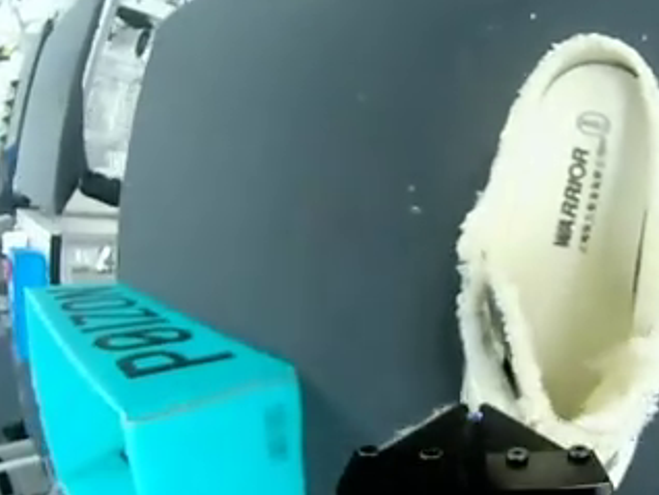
[request] Of the two, the surface at 297,185 and the surface at 512,189, which is closest to the camera?
[reply] the surface at 512,189
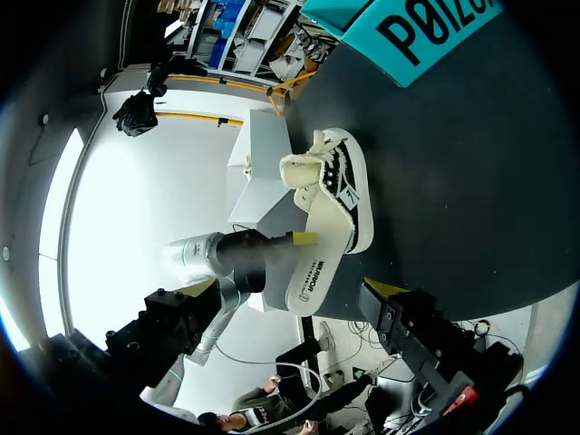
[request] Of the two, the surface at 194,198 and the surface at 255,259, which is closest to the camera?
[reply] the surface at 255,259
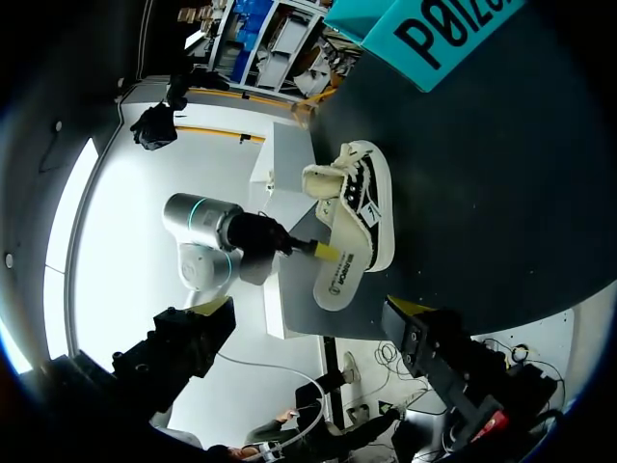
[request] Of the two, the surface at 319,233 and the surface at 375,297, which is closest to the camera?
[reply] the surface at 375,297
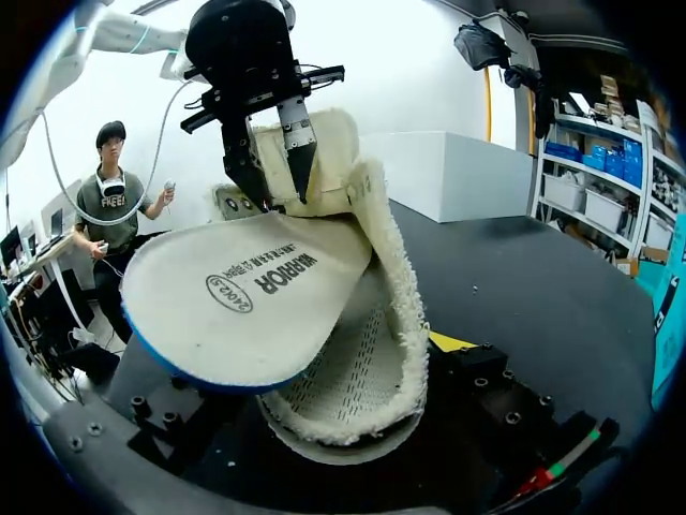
[request] Of the two, the surface at 387,102 and the surface at 291,136, which is closest to the camera?
[reply] the surface at 291,136
